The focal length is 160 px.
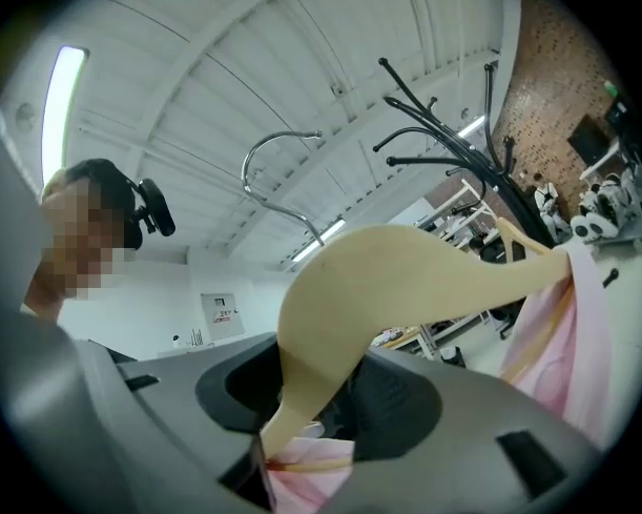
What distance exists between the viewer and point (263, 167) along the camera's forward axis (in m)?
1.461

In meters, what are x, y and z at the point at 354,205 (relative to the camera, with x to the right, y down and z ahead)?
(0.636, -0.972, 2.880)

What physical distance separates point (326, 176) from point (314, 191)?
0.280 m

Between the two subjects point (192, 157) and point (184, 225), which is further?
point (184, 225)

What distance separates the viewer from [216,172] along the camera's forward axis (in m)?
1.245

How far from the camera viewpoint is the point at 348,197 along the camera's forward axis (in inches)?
101.99

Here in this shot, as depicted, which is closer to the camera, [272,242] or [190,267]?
[190,267]

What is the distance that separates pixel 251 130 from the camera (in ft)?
3.550

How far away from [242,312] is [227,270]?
65.4 centimetres

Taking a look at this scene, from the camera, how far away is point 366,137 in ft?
5.333

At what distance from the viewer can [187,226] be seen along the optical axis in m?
1.548

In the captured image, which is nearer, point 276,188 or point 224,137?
point 224,137

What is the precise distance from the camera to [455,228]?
1938 mm

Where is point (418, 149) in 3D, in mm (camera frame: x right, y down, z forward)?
(1676, -1827, 2158)

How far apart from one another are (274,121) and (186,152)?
0.803 m

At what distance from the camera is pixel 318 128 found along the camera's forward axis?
4.363ft

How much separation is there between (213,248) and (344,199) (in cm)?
222.3
